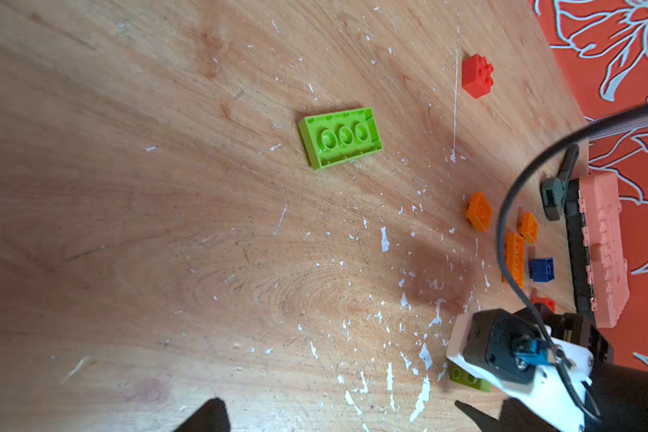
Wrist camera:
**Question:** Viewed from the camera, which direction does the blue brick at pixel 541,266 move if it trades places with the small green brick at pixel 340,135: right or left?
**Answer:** left

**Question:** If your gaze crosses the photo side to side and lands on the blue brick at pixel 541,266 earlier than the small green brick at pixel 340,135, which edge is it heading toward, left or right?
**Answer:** left

